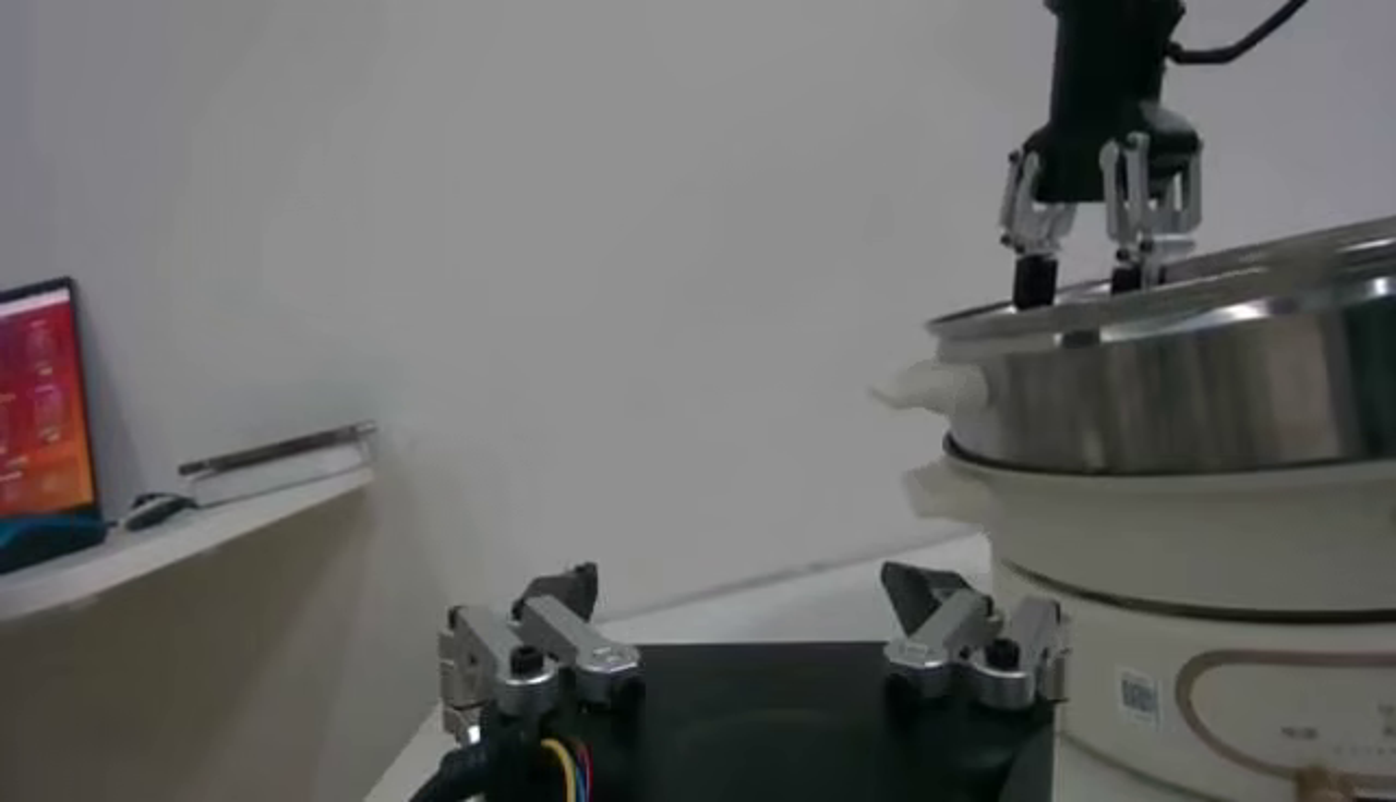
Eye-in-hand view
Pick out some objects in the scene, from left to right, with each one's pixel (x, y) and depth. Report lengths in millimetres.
- monitor: [46, 452], 672 mm
- stainless steel steamer tray: [1279, 354], 238 mm

